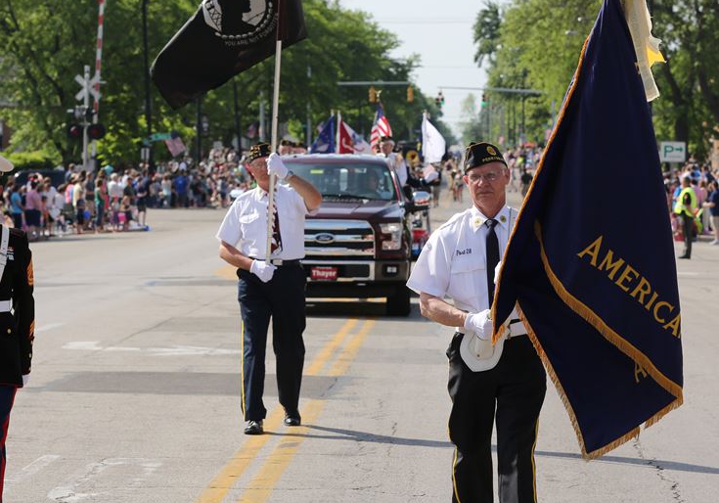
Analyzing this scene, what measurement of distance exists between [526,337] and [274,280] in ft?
13.6

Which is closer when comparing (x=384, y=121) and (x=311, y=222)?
(x=311, y=222)

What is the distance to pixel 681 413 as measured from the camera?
12414mm

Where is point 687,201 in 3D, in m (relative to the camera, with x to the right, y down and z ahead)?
(7.02, -1.08, 35.01)

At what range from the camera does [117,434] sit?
35.7 feet

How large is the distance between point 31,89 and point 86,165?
21.3m

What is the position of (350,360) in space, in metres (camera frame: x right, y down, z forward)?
(-0.09, 1.05, 15.71)

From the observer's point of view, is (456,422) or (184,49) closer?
(456,422)

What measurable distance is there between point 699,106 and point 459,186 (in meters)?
13.1

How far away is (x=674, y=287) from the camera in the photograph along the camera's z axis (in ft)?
21.4

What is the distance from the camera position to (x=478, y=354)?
6967mm

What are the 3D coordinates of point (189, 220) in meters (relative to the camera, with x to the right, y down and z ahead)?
(-5.98, -1.08, 56.99)

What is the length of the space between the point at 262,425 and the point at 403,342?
649 cm

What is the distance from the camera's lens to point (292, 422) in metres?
11.3

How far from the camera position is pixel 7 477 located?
30.3ft

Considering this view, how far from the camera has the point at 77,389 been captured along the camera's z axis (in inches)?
518

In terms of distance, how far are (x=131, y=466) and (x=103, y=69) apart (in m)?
67.5

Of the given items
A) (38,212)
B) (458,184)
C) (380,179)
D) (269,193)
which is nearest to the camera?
(269,193)

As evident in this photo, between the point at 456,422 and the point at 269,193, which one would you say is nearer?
the point at 456,422

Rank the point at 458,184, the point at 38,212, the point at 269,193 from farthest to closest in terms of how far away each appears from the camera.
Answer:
the point at 458,184, the point at 38,212, the point at 269,193

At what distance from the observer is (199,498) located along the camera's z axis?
867 centimetres

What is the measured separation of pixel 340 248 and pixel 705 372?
6.27 meters

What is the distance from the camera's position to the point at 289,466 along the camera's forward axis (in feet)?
31.8
